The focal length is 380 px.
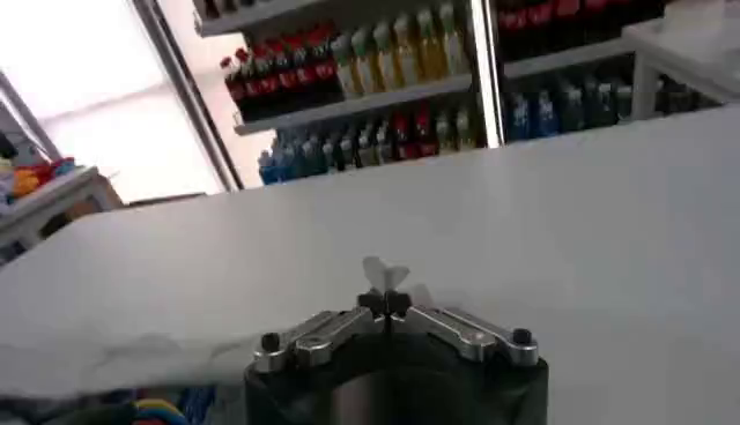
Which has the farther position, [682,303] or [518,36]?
[518,36]

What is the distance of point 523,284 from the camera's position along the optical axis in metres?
0.321

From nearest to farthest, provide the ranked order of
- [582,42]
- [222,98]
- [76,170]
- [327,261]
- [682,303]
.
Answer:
[682,303] → [327,261] → [582,42] → [76,170] → [222,98]

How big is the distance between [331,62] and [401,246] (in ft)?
3.498

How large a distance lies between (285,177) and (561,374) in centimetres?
140.5

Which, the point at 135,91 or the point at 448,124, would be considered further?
the point at 135,91

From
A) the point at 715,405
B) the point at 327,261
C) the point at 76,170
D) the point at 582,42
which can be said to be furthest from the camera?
the point at 76,170

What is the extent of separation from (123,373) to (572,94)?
1296mm

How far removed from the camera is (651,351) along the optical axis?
246mm

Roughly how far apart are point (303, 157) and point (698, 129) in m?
1.237

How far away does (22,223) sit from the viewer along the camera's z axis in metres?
1.083

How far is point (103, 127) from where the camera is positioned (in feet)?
7.923

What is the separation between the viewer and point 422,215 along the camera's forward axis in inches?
17.81

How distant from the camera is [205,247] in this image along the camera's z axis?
53.2cm

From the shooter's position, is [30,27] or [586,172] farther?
[30,27]

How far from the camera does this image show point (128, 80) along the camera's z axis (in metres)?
2.189

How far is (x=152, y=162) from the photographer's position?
2.488 meters

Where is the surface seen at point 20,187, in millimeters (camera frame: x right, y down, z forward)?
(-1105, -101, 1182)

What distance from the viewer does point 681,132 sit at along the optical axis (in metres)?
0.455

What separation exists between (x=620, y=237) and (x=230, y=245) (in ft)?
1.481

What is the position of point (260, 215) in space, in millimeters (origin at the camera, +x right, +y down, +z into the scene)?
(-170, -7, 573)

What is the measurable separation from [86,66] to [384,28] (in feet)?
6.490

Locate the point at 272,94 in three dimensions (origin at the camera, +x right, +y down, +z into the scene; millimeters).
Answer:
(-373, -460, 1397)
